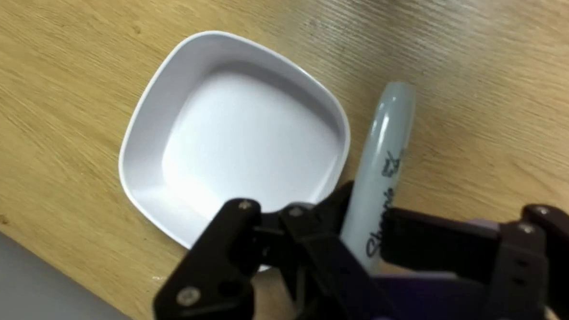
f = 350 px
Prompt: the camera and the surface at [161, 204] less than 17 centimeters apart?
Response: No

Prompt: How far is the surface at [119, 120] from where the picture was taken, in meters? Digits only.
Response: 0.366

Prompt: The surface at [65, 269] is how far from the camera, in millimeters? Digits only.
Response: 383

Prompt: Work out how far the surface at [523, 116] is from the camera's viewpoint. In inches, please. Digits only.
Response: 11.9

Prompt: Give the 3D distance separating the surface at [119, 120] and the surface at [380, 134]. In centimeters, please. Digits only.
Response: 30.8

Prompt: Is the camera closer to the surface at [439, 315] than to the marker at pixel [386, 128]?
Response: Yes

